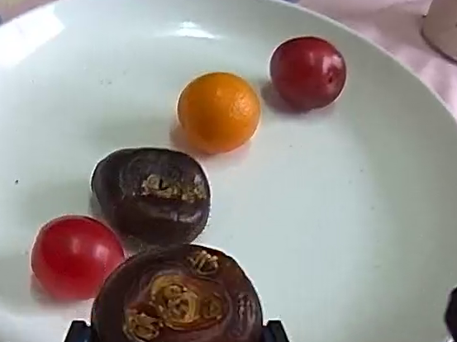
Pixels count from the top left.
Input: What's the depth of the white plate in this frame (inches)?
Output: Maybe 8.7 inches.
Input: What's the depth of the red cherry tomato at x=73, y=254 in this frame (inches)?
Output: Maybe 6.4 inches.
Input: What's the depth of the little orange at x=216, y=108 in this frame (inches)?
Output: Maybe 8.4 inches.
Input: What's the depth of the dark chestnut at x=174, y=321 in this frame (inches)?
Output: Maybe 4.4 inches.
Input: For the little orange at x=216, y=108, is its width over 0.8 inches?
Output: yes
